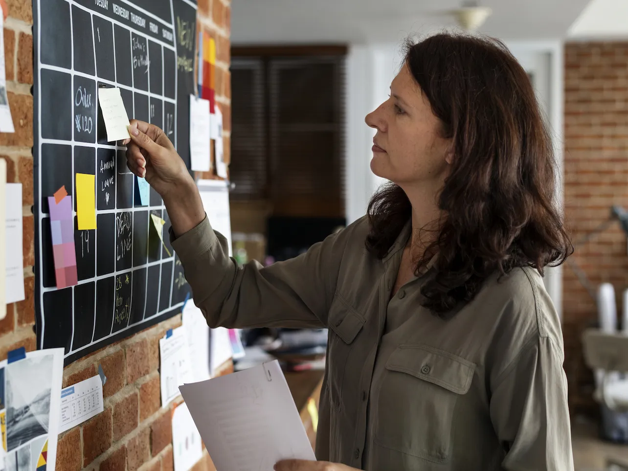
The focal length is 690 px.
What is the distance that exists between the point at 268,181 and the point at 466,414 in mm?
4246

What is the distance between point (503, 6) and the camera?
3957 mm

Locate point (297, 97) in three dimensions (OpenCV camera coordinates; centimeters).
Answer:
(-13, -105, 524)

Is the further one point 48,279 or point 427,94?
point 427,94

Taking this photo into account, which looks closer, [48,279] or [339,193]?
[48,279]

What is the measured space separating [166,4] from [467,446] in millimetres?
1026

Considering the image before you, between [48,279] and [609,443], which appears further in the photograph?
[609,443]

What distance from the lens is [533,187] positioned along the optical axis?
1250 millimetres

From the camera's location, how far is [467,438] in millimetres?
1188

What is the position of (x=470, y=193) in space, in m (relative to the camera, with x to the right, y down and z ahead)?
(0.27, -0.07, 1.21)

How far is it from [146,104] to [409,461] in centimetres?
81

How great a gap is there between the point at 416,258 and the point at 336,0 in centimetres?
283

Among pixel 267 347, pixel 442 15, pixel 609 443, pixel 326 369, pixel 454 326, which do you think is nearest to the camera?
pixel 454 326

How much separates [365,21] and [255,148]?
1401 mm

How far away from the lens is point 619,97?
5275mm

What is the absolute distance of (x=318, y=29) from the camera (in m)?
4.65

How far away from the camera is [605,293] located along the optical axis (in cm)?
471

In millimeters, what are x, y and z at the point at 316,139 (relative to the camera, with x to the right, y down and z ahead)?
(20, -736, 5263)

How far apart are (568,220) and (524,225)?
22 cm

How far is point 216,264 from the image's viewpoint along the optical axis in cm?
136

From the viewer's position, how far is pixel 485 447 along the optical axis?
120 centimetres

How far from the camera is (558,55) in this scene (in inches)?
204

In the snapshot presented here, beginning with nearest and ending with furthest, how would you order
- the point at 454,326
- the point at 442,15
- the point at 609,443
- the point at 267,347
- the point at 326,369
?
the point at 454,326, the point at 326,369, the point at 267,347, the point at 442,15, the point at 609,443
